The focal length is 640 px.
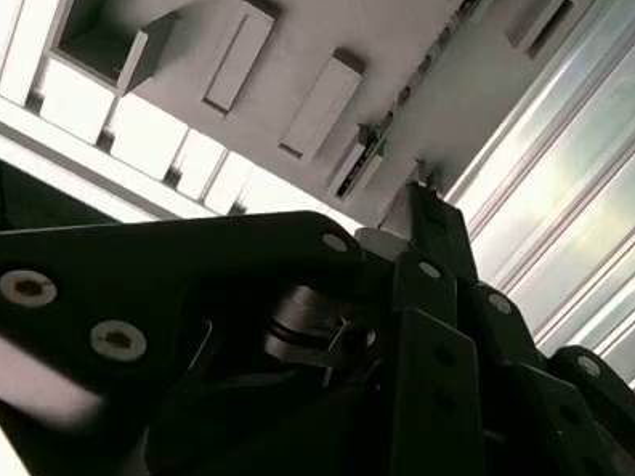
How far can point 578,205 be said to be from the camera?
13.47 inches

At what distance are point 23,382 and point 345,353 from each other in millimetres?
55

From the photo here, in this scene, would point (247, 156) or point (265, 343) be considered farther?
point (247, 156)

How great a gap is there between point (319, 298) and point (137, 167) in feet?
0.92

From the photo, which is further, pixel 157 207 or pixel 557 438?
pixel 157 207

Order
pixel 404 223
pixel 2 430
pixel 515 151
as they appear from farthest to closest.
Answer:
1. pixel 515 151
2. pixel 404 223
3. pixel 2 430

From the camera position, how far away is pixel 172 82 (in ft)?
1.09

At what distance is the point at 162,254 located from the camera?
0.314 ft

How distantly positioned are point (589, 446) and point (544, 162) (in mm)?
269

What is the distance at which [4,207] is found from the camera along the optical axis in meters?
1.30

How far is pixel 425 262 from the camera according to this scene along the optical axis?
0.13 metres

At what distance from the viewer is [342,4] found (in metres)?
0.30

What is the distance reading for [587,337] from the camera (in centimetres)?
38.4

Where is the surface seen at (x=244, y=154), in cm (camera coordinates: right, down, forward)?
(-3.8, -4.4, 34.5)

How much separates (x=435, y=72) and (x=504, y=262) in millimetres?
121

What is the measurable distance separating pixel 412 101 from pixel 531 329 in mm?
167

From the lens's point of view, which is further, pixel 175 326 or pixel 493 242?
pixel 493 242

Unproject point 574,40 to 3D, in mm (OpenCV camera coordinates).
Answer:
(124, -96, 301)

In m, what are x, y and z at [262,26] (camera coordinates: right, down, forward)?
(-0.025, -0.098, 0.302)

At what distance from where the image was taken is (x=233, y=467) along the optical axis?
7.0cm

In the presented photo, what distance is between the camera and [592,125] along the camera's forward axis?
0.32m

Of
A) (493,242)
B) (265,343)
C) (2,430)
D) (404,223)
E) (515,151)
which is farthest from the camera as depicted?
(493,242)

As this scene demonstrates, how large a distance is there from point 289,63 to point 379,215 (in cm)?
9.4
